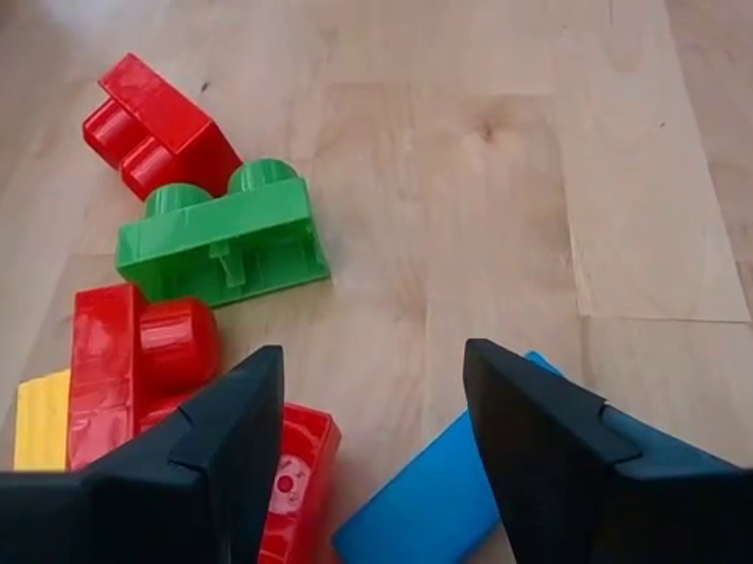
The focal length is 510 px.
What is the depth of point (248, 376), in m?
0.09
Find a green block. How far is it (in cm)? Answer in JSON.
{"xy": [225, 249], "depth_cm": 15.9}
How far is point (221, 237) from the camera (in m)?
0.16
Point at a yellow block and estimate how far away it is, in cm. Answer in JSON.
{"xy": [43, 392], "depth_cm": 15.9}
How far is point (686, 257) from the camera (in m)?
0.16
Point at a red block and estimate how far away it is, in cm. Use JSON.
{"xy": [151, 133], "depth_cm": 18.6}
